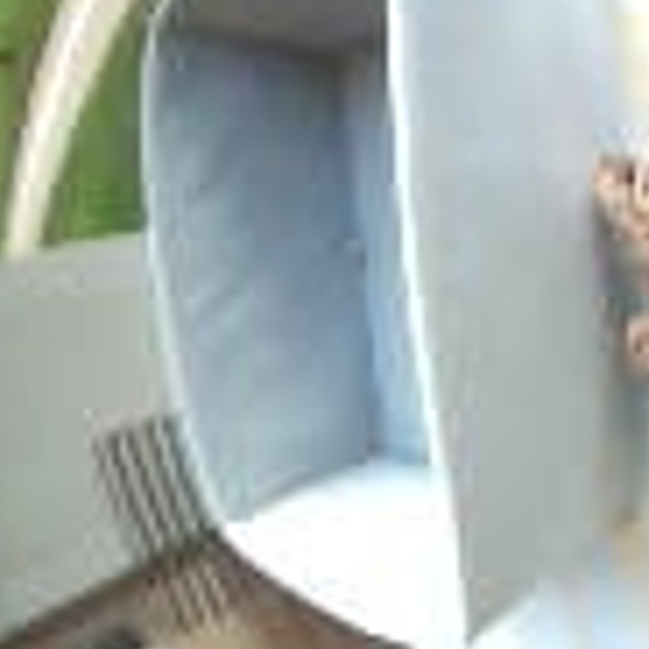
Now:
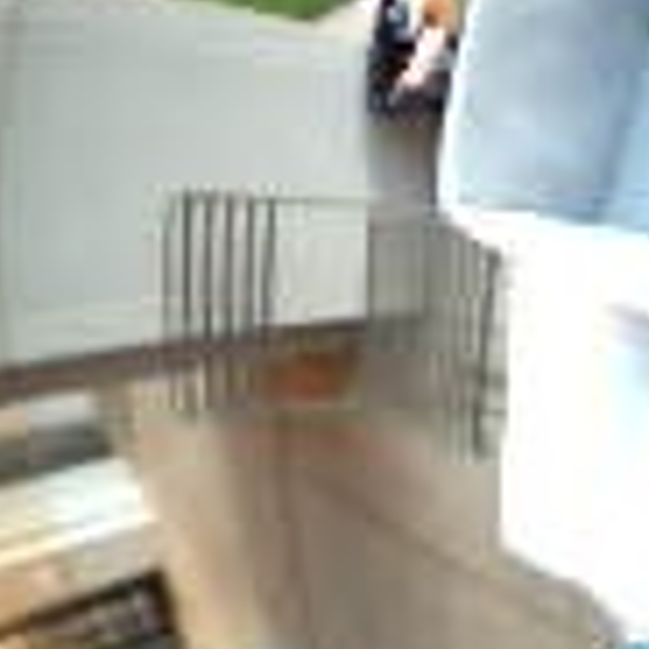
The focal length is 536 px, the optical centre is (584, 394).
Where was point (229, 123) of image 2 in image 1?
[128, 348]
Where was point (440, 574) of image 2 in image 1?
out of view
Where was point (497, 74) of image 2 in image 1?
[220, 406]
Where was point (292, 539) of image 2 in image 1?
out of view
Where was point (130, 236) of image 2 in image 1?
[78, 482]
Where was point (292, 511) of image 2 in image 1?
out of view
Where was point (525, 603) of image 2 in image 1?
out of view
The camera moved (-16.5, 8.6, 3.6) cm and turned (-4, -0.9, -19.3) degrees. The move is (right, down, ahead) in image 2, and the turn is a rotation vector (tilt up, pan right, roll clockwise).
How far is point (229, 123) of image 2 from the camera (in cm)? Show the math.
Match in image 1: (128, 348)
Lens distortion: too large to triangulate
Depth by eye ≈ 103.4 cm
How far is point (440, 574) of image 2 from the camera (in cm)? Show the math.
Match in image 1: out of view, so can't triangulate
Depth by eye ≈ 187.1 cm
